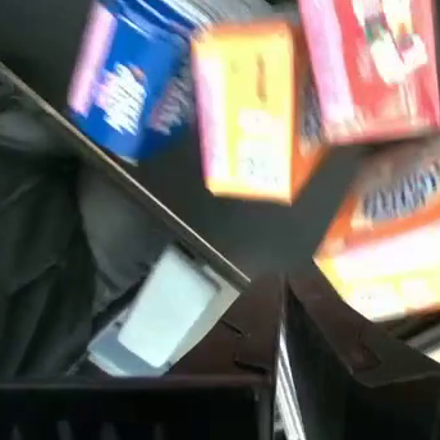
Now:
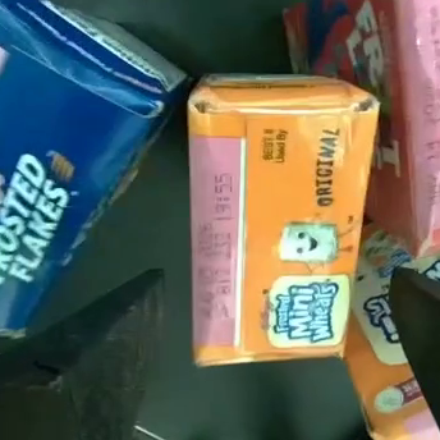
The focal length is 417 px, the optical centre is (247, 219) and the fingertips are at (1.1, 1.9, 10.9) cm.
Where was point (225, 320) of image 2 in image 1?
[219, 163]
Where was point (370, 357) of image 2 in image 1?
[345, 221]
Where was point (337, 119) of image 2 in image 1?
[265, 45]
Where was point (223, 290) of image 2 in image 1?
[216, 146]
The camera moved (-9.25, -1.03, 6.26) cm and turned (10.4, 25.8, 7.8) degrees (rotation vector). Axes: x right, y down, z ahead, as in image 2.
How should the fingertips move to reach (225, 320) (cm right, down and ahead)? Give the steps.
Same point in image 1: (219, 163)
Lens distortion: small
With the camera's turn undone = (219, 163) rotated by (-10.4, -25.8, -7.8) degrees = (7, 257)
Shift in x = 7 − 225 = -218 px
Pixels from centre = 7 − 247 = -240 px
Depth = (focal length × move right − pixels from centre × move ahead) / shift = (417 × (-9.25) − (-240) × 6.26) / (-218) = (-3857.25 − (-1502.4)) / (-218) = -2354.85 / (-218) = 10.8 cm
Right of the camera = (x − centre x) × depth / focal length = (225 − 247) × 10.8 / 417 = -0.6 cm
Down from the camera = (y − centre y) × depth / focal length = (320 − 219) × 10.8 / 417 = 2.6 cm
Offset = (right, down, depth) − fingertips = (-0.6, 2.6, 10.8) − (1.1, 1.9, 10.9) = (-1.7, 0.7, -0.1) cm
Would closing now pinch that exact spot? yes
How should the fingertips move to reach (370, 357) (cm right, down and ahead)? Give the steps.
Same point in image 1: (345, 221)
Lens distortion: small
With the camera's turn undone = (345, 221) rotated by (-10.4, -25.8, -7.8) degrees = (159, 298)
Shift in x = 159 − 370 = -211 px
Pixels from centre = 159 − 247 = -88 px
Depth = (focal length × move right − pixels from centre × move ahead) / shift = (417 × (-9.25) − (-88) × 6.26) / (-211) = (-3857.25 − (-550.88)) / (-211) = -3306.37 / (-211) = 15.7 cm
Right of the camera = (x − centre x) × depth / focal length = (370 − 247) × 15.7 / 417 = 4.6 cm
Down from the camera = (y − centre y) × depth / focal length = (357 − 219) × 15.7 / 417 = 5.2 cm
Offset = (right, down, depth) − fingertips = (4.6, 5.2, 15.7) − (1.1, 1.9, 10.9) = (3.5, 3.3, 4.8) cm
Would closing now pinch that exact spot? no
